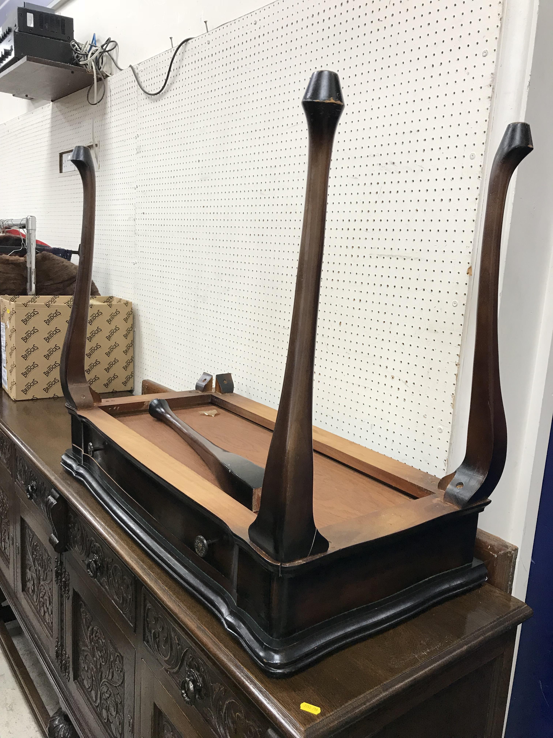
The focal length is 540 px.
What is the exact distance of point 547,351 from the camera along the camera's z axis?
3.46 ft

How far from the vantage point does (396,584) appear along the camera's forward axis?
2.59ft

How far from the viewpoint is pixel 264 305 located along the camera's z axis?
1.48 metres

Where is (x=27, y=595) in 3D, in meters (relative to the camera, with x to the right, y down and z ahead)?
(-0.76, 0.69, 1.65)

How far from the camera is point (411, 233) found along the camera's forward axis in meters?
1.09

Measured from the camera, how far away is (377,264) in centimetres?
117

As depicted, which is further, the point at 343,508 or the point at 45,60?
the point at 45,60

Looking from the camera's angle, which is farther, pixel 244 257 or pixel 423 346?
pixel 244 257

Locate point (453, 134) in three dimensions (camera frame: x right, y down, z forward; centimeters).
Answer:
(33, -44, 101)

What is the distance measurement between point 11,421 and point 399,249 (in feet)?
4.17

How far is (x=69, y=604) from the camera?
132 cm

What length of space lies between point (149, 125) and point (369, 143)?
1.09m

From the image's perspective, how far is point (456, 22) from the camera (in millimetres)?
984

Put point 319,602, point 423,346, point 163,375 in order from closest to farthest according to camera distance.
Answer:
point 319,602
point 423,346
point 163,375

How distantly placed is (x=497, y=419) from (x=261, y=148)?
993 mm

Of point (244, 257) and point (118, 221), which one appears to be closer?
point (244, 257)

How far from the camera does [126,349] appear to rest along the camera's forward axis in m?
2.11

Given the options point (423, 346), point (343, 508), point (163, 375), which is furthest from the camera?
point (163, 375)

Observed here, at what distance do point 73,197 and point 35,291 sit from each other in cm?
92

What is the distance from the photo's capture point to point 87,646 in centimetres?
125

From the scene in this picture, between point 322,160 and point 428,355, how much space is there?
0.60m

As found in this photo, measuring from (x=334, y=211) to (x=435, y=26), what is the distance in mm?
400

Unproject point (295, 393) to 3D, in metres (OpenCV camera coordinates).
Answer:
(0.02, 0.03, 0.61)
